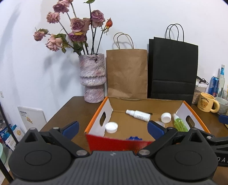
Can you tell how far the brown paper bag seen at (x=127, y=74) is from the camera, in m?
0.513m

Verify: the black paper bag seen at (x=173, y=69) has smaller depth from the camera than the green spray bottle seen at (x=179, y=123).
no

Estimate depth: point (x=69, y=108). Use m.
0.476m

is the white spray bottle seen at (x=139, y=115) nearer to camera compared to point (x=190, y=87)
yes

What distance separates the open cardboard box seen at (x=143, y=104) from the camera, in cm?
41.8cm

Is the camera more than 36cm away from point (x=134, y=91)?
yes

